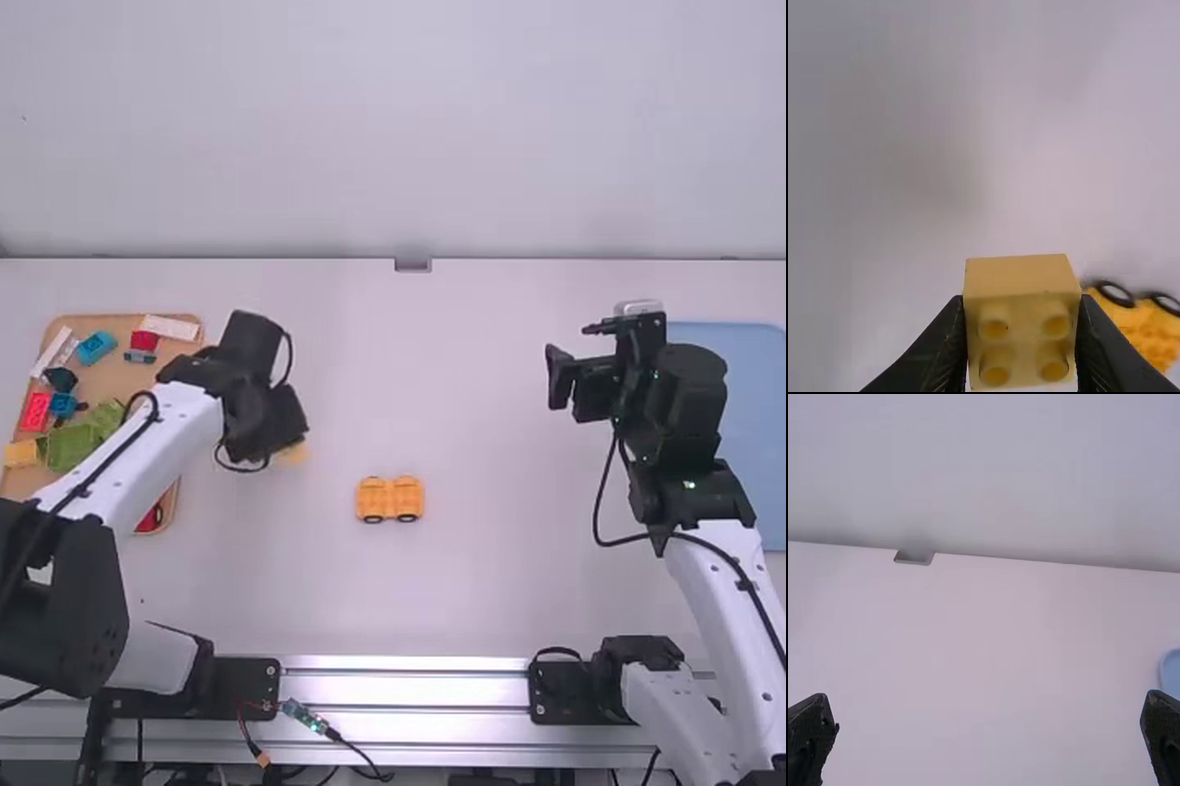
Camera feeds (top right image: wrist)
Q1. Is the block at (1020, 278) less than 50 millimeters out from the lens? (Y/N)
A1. N

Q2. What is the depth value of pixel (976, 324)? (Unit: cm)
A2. 8.7 centimeters

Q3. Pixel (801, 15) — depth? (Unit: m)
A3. 0.155 meters

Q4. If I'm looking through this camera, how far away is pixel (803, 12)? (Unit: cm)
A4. 15.5 centimeters

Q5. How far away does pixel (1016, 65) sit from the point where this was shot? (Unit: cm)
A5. 17.1 centimeters

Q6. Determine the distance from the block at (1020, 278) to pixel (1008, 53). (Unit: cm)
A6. 12.6 centimeters

